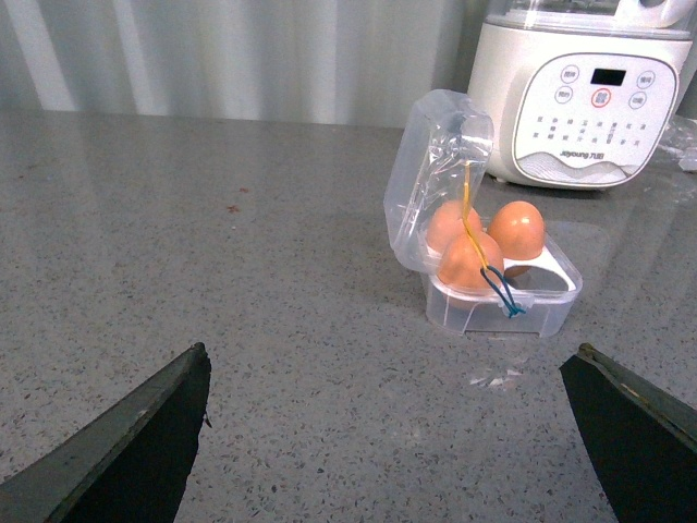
from the fingertips, is the egg at x=447, y=226 under 0.41 meters away
Return a boolean.
=> True
